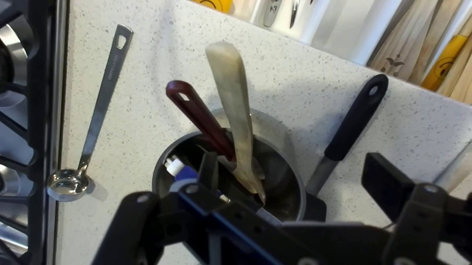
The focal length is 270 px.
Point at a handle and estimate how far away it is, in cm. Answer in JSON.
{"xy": [369, 98], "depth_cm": 31.9}
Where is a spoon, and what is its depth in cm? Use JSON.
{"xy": [69, 181], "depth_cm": 43.3}
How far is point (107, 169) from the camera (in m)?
0.449
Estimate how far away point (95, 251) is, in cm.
53.8
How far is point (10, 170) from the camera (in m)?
0.484
